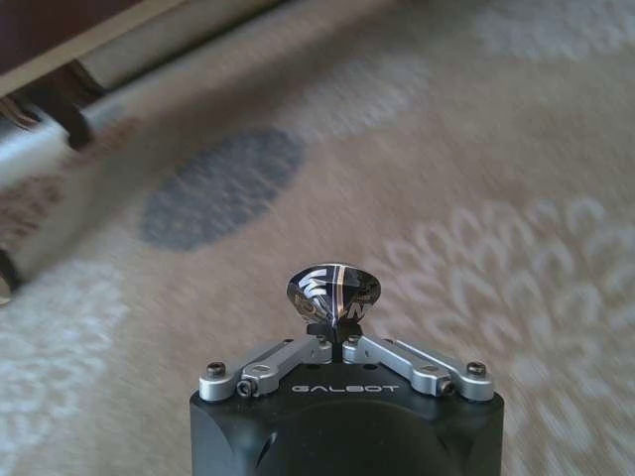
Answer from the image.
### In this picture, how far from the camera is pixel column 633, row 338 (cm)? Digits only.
33.7

